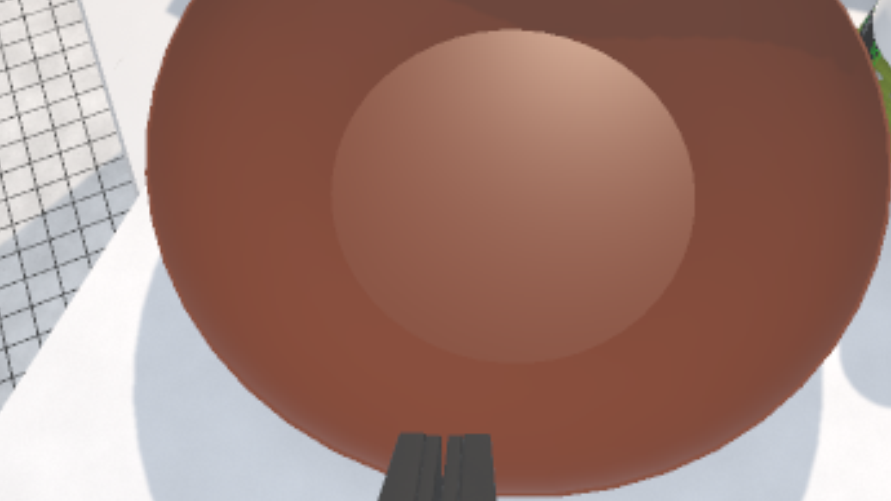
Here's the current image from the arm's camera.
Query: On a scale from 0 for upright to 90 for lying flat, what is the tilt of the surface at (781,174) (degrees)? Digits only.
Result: 45
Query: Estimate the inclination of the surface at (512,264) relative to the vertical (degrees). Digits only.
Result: 90
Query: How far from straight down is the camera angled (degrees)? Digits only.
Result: 20
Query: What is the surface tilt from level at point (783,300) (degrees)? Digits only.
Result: 50
